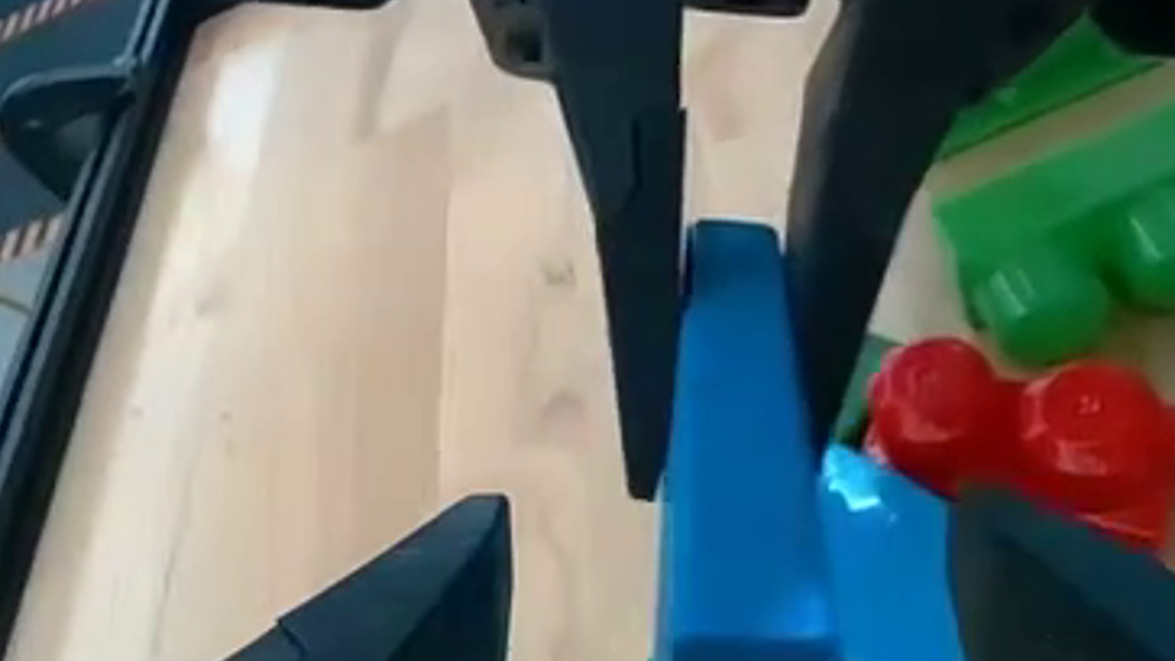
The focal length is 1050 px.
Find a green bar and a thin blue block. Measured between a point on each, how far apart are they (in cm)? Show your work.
Green bar: at (1128, 215), depth: about 23.6 cm
Thin blue block: at (746, 633), depth: about 8.8 cm
Difference across the image: about 11.8 cm
Depth difference = 23.6 - 8.8 = 14.8 cm
Distance = sqrt(difference across the image^2 + depth difference^2) = sqrt(11.8^2 + 14.8^2) = 18.9 cm
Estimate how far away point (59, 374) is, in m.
0.397
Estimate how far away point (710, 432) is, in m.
0.113
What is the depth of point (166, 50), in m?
0.520
